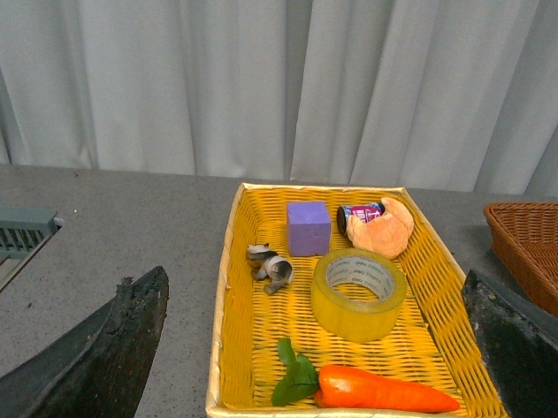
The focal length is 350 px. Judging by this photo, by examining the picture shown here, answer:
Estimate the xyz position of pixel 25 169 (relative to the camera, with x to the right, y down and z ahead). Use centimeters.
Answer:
(-53.0, -8.3, 73.3)

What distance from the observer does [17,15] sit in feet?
1.925

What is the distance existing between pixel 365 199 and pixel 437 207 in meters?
0.182

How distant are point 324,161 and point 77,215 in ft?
1.512

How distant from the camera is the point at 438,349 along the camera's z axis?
1.317 feet

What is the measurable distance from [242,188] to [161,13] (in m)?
0.315

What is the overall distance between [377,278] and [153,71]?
509 mm

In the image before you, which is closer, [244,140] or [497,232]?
[497,232]

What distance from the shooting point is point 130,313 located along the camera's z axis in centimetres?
7.8

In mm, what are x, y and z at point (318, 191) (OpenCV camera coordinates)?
(67, -29, 594)

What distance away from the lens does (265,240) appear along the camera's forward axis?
553mm

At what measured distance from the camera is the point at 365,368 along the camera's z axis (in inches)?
14.75

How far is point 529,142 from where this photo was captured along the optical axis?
27.22 inches

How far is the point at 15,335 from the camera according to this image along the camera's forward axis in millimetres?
394

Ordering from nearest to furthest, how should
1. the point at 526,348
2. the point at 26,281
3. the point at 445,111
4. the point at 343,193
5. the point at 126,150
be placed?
the point at 526,348
the point at 26,281
the point at 343,193
the point at 445,111
the point at 126,150

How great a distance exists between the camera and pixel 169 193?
67.5cm

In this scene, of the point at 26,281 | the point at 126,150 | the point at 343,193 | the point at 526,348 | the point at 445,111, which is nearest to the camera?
the point at 526,348

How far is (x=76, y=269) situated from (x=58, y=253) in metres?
0.054

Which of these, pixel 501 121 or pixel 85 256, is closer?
pixel 85 256

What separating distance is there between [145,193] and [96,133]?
0.167 metres

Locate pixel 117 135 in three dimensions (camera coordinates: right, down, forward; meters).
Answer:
(-0.320, -0.145, 0.698)

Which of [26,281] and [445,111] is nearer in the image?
[26,281]

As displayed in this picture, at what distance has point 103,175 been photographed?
72.2 cm
